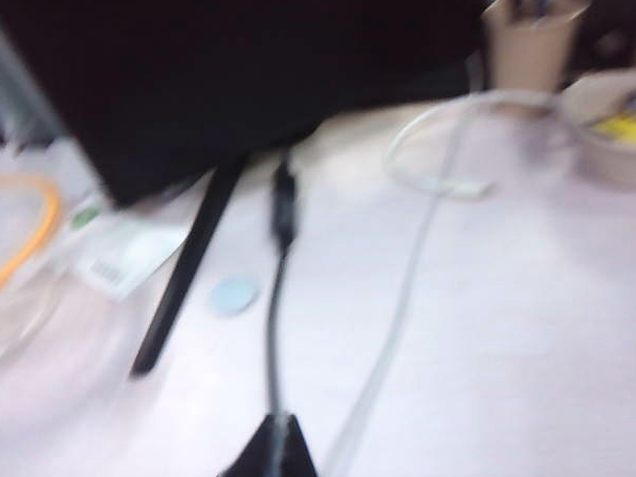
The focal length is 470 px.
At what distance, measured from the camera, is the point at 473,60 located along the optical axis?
0.480 meters

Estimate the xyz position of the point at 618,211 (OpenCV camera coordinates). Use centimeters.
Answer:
(21.3, -1.9, 33.3)

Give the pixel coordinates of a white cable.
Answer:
[426,223]

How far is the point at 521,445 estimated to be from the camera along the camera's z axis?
0.748ft

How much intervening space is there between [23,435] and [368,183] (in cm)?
29.8

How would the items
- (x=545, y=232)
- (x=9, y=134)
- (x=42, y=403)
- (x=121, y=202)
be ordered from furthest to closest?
(x=9, y=134), (x=121, y=202), (x=545, y=232), (x=42, y=403)

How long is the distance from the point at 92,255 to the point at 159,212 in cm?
6.6

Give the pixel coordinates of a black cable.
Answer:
(281, 214)

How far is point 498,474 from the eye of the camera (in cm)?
22.0

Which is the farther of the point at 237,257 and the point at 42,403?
the point at 237,257

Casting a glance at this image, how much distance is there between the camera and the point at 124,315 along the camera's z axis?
1.118ft

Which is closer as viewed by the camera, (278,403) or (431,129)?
(278,403)

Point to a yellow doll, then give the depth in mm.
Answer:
(628, 129), 357 mm

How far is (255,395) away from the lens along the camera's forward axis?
274 mm

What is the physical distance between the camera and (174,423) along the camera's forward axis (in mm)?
271

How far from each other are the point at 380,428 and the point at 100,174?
254 millimetres

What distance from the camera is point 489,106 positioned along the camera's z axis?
46.8 cm

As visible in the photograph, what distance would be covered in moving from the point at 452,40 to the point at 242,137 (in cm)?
22.2

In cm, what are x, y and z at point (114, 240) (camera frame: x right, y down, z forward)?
(-16.6, 0.2, 39.6)

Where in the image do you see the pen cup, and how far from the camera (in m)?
(529, 46), 0.395 m

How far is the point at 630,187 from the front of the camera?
34.9cm
